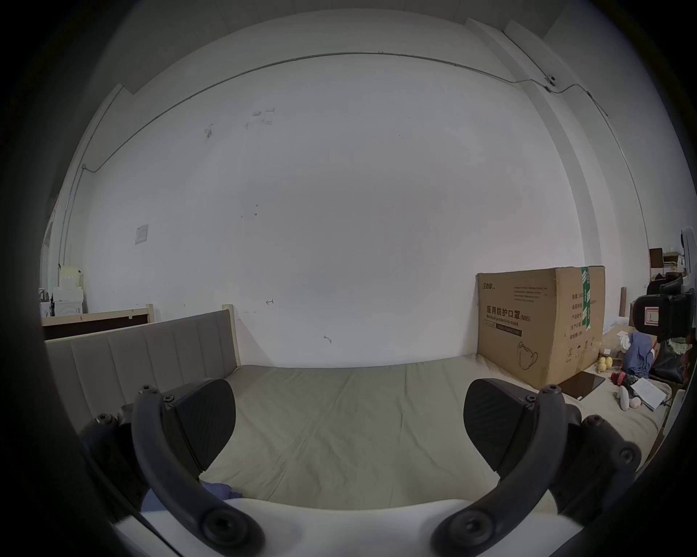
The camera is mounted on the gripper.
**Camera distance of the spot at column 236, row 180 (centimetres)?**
117.1

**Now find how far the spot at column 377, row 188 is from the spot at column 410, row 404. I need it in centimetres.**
112.3

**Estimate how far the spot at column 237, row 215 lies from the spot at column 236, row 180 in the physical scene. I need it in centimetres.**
27.3

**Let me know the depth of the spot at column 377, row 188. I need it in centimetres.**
114.2

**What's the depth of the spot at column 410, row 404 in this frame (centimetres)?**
66.3

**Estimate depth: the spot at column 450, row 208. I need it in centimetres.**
112.3

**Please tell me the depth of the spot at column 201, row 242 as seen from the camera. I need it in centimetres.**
116.9

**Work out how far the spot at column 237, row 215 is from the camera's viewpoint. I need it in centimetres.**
116.5

